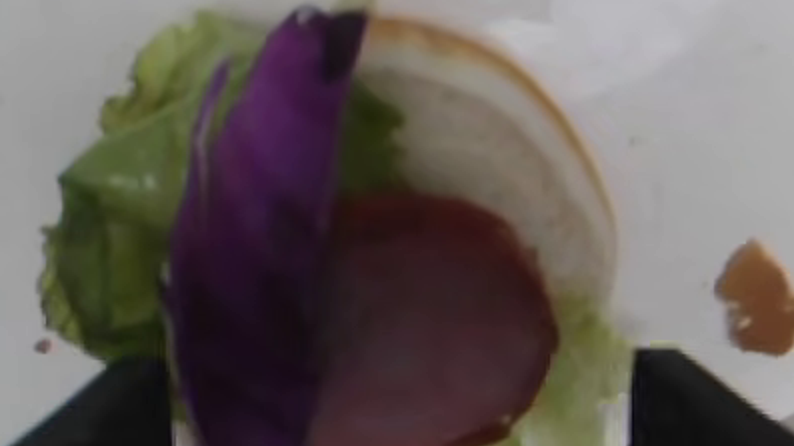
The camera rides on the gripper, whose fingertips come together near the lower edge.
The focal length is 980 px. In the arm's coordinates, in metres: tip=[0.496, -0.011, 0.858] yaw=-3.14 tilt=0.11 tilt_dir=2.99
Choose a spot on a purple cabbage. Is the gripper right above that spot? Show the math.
Purple cabbage: at (257, 275)
Spot straight below the gripper: (380, 308)
Error right in the image: about -0.018 m
Error up in the image: about 0.010 m
Image right, in the arm's axes = (cos(yaw), sin(yaw)) = (cos(-3.14), sin(-3.14)) = (-1.000, -0.002)
Image up, in the arm's axes = (-sin(yaw), cos(yaw)) = (0.002, -1.000)
Move = error right * image right + error up * image up = -0.018 * (-1.000, -0.002) + 0.010 * (0.002, -1.000) = (0.018, -0.010) m
Goal = tip + move = (0.496, -0.011) + (0.018, -0.010) = (0.514, -0.021) m
Distance to move = sqrt(0.018^2 + (-0.010)^2) = 0.021 m
Lined up (within 0.02 m)? 0.021 >= 0.02, so no
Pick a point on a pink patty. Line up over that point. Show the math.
Pink patty: at (425, 337)
Spot straight below the gripper: (380, 308)
Error right in the image: about 0.007 m
Error up in the image: about -0.006 m
Image right, in the arm's axes = (cos(yaw), sin(yaw)) = (cos(-3.14), sin(-3.14)) = (-1.000, -0.002)
Image up, in the arm's axes = (-sin(yaw), cos(yaw)) = (0.002, -1.000)
Move = error right * image right + error up * image up = 0.007 * (-1.000, -0.002) + (-0.006) * (0.002, -1.000) = (-0.007, 0.006) m
Goal = tip + move = (0.496, -0.011) + (-0.007, 0.006) = (0.489, -0.005) m
Distance to move = sqrt((-0.007)^2 + 0.006^2) = 0.009 m
Already lined up (within 0.02 m)? 0.009 < 0.02, so yes
